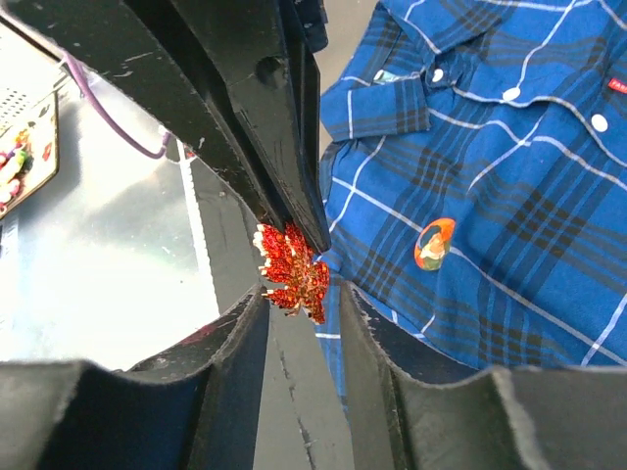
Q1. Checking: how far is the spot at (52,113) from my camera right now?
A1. Roughly 65.3cm.

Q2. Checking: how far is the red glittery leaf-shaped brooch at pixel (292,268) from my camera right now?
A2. Roughly 14.0cm.

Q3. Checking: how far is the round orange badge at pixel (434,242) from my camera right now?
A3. Roughly 29.8cm.

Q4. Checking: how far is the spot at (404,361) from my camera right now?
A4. Roughly 7.8cm.

